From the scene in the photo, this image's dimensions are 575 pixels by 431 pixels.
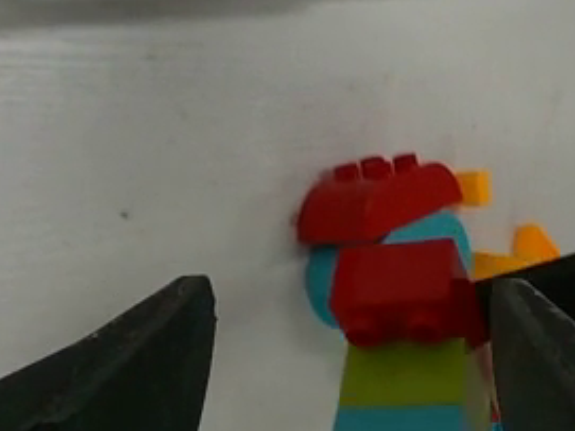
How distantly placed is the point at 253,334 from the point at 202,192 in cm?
5.2

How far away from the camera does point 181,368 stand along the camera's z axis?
0.133 m

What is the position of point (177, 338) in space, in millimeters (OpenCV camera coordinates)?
(-16, 19, 130)

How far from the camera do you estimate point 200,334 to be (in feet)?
0.483

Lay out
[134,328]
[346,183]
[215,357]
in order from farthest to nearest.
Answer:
[346,183] → [215,357] → [134,328]

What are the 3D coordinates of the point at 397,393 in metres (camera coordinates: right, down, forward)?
(0.027, 0.043, 0.201)

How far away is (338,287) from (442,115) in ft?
0.573

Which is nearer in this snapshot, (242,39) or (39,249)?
(39,249)

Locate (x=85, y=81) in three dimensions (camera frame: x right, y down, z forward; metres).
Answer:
(-0.056, -0.038, 0.243)

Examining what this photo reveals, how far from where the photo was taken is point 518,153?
0.416 metres

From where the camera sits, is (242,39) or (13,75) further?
(242,39)

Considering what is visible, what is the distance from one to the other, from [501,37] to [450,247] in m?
0.230

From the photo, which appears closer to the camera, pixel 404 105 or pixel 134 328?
pixel 134 328

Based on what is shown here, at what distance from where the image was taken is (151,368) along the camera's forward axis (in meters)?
0.117

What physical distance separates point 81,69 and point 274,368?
0.120m

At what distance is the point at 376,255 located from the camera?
8.65 inches

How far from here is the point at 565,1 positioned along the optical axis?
461mm

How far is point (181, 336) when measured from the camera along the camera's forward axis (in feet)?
0.435

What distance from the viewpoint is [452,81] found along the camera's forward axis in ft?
1.231

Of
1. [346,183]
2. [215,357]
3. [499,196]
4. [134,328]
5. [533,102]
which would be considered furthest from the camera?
[533,102]

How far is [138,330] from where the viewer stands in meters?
0.118

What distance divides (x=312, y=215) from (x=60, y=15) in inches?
4.30
